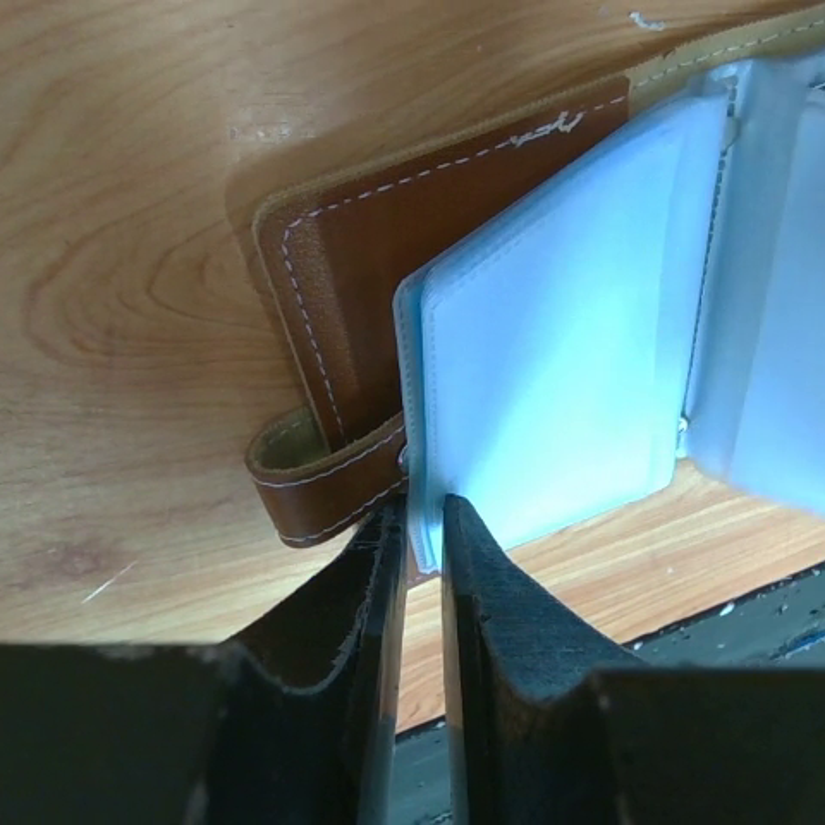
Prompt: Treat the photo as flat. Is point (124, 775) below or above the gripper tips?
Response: below

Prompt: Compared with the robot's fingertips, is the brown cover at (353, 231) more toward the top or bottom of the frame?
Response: top

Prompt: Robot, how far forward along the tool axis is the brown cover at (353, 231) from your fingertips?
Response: 0.6 centimetres

